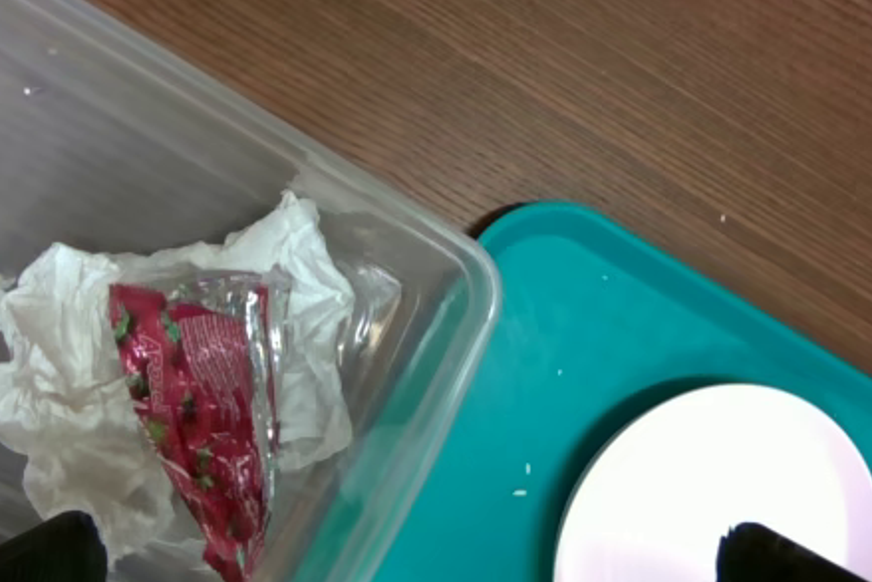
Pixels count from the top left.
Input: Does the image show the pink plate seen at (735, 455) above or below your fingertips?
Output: above
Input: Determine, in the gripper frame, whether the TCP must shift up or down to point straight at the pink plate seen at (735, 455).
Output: down
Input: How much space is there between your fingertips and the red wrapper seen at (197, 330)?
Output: 6.5 in
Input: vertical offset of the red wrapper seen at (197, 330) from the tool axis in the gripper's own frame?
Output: down: 1.4 in
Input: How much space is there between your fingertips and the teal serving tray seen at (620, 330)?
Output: 10.2 in
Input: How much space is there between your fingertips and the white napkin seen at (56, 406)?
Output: 8.0 in
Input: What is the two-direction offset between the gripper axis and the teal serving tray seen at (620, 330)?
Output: right: 4.2 in, down: 3.0 in
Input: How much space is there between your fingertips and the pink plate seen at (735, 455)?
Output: 11.8 in
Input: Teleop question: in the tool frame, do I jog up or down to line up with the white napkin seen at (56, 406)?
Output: down
